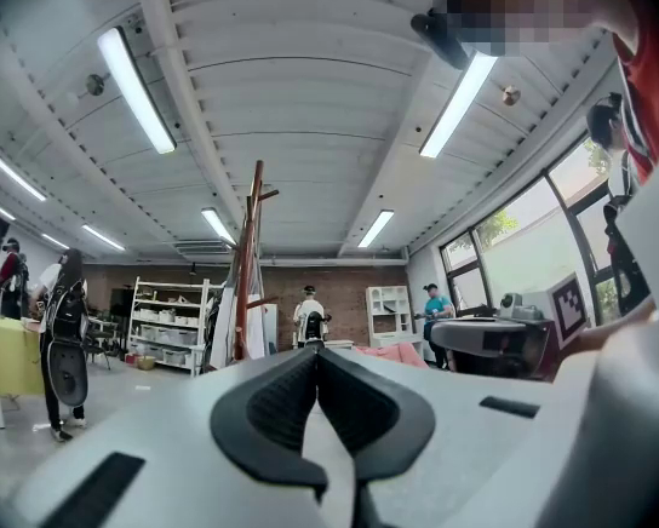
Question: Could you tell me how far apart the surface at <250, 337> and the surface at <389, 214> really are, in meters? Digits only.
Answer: 2.45

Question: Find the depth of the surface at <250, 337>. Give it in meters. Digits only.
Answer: 0.49

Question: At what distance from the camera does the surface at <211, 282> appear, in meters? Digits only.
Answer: 3.48

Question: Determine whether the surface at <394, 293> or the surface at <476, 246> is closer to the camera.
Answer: surface at <476, 246>

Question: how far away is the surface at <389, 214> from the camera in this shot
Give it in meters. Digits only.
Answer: 2.49

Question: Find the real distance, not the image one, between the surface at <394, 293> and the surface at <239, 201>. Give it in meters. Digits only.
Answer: 3.82

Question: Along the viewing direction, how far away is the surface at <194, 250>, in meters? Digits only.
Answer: 3.28

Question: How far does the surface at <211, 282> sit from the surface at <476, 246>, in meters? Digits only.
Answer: 5.41

